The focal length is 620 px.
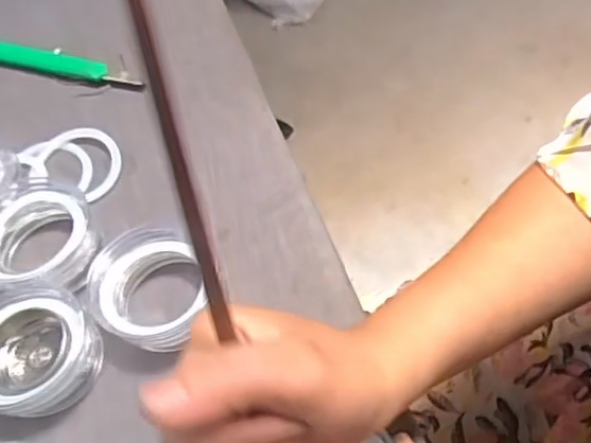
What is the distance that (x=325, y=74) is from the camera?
141.3 cm

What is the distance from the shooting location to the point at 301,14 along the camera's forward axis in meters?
1.472

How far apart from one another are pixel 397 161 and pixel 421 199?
9.0cm

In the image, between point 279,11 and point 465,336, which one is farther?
point 279,11

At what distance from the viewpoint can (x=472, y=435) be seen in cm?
44.9

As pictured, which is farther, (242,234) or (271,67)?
(271,67)

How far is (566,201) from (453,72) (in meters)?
1.150

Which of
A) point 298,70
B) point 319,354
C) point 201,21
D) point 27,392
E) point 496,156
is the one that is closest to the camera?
point 319,354

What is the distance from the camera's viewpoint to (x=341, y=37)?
1447 millimetres

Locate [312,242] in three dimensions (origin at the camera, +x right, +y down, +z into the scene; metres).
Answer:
(0.012, 0.013, 0.382)

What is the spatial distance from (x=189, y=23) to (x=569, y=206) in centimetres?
35.2

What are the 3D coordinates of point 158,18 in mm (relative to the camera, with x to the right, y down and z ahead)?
(-100, -154, 516)

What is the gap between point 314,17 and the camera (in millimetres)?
1480

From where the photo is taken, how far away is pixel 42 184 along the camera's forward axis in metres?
0.406

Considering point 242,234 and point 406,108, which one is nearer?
point 242,234

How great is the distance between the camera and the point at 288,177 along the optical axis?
1.348 ft

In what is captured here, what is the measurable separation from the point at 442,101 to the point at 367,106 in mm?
158

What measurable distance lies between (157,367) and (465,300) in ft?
0.608

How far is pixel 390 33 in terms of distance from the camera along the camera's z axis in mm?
1429

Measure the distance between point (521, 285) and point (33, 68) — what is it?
1.255 ft

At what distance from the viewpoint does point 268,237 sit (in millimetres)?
388

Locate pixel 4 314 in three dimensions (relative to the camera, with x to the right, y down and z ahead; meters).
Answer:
(-0.151, 0.051, 0.361)

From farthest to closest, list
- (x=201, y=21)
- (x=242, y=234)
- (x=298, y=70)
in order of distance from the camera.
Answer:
(x=298, y=70), (x=201, y=21), (x=242, y=234)
